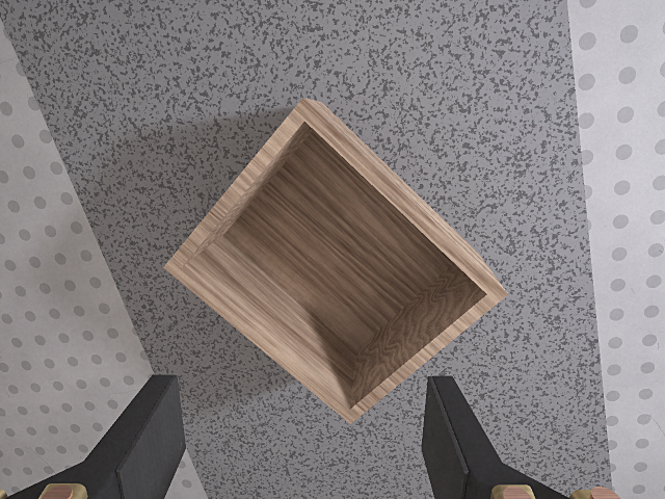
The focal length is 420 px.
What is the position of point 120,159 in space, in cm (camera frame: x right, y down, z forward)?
(-12.7, -5.4, 25.0)

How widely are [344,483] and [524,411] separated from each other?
13.8 cm

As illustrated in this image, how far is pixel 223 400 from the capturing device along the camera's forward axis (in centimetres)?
29.5

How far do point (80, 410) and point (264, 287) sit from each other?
19.1 centimetres

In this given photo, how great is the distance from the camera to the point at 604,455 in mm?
277

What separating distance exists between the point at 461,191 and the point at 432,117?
44 mm

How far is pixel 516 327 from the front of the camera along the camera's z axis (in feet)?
0.840

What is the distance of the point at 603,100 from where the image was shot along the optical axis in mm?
214

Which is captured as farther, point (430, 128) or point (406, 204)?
point (430, 128)

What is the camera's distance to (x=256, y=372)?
11.24 inches

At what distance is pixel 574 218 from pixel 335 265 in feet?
0.450

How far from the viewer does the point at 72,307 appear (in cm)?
28.5

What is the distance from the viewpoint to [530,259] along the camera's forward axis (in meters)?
0.242

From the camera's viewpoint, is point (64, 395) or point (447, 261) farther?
point (64, 395)

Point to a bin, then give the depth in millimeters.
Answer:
(335, 264), 252 millimeters

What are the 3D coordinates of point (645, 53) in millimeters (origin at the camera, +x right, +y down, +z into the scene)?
(154, -96, 206)

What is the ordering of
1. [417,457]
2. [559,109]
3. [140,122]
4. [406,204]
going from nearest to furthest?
[406,204]
[559,109]
[140,122]
[417,457]

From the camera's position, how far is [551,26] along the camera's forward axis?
0.206m
